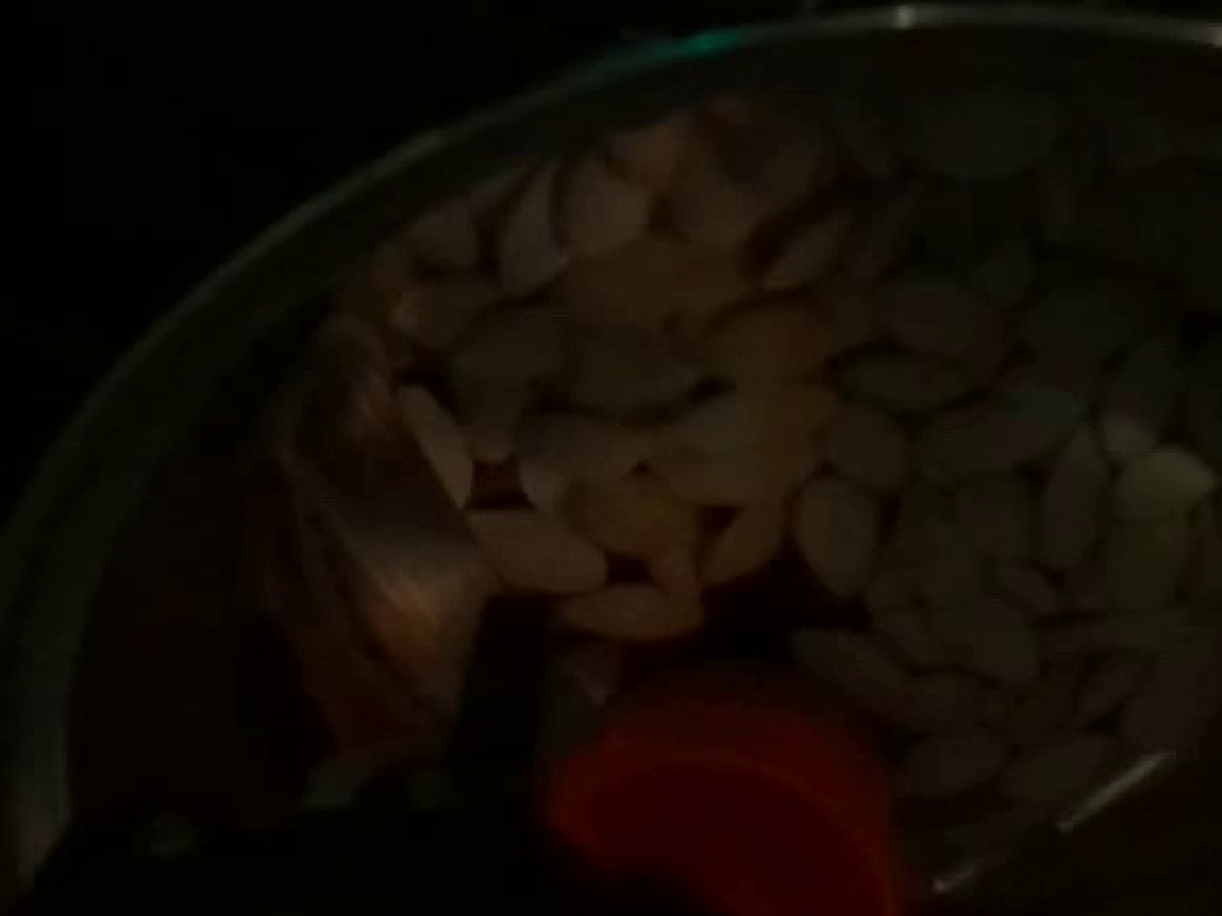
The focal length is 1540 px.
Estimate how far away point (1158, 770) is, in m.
0.247
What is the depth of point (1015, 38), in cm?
10.7
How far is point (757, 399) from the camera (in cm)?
20.8
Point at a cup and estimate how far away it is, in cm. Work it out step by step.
Position in the image: (749, 822)
Opposite edges: (600, 725), (906, 902)
Span in pixels = sqrt((906 - 600)^2 + (902 - 725)^2) = 354 px
Physical span ≈ 4.9 cm
Distance = focal length * physical span / span in pixels = 1540 * 4.9 / 354 = 21.3 cm
